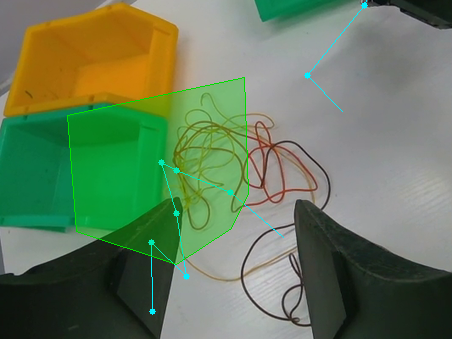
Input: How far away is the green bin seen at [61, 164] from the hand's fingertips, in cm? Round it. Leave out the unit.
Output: 36
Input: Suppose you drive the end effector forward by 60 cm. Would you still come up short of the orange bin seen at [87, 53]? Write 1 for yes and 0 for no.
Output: 0
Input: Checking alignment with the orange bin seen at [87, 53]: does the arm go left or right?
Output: left
